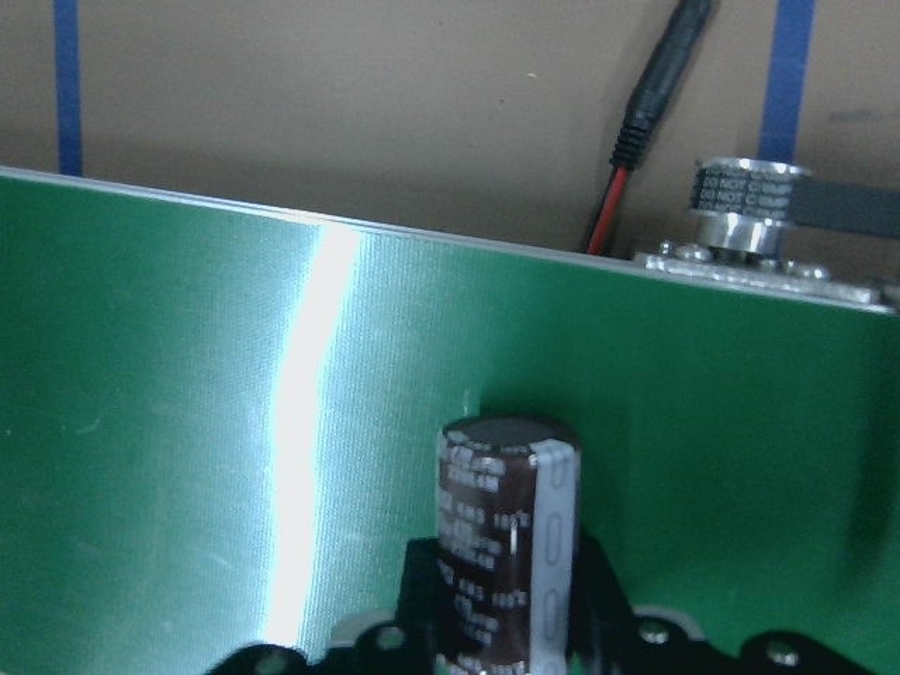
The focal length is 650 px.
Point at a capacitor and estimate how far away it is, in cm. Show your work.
Location: (508, 470)
Edges: (439, 545), (574, 545)
Span in the image = 574 - 439 = 135 px
Physical span ~ 2.9 cm
Depth = focal length * physical span / span in the image = 650 * 2.9 / 135 = 14.0 cm
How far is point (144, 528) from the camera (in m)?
0.178
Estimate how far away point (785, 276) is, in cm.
13.5
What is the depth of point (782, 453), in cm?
13.8
